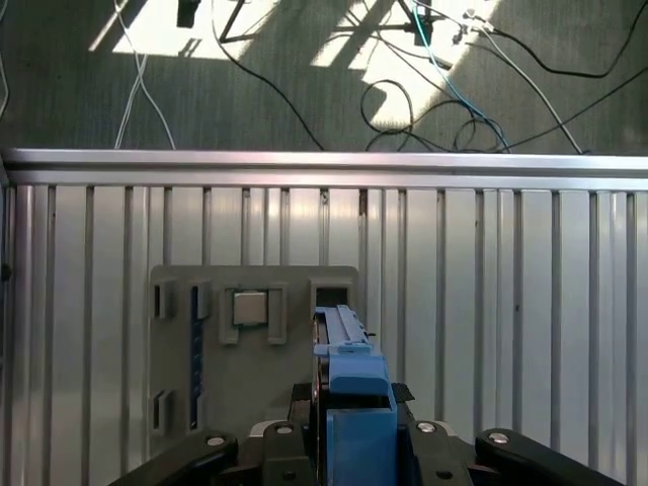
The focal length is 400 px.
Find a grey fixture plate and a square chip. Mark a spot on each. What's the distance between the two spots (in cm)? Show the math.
Grey fixture plate: pixel (252, 386), depth ≈ 39.6 cm
Square chip: pixel (248, 306), depth ≈ 38.9 cm
Offset in the image plane ≈ 8.0 cm
Depth offset = 39.6 - 38.9 = 0.7 cm
Straight-line distance = sqrt(offset in the image plane^2 + depth offset^2) = sqrt(8.0^2 + 0.7^2) = 8.0 cm
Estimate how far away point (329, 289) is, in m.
0.374
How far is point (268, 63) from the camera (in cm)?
125.9
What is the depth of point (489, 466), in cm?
11.0
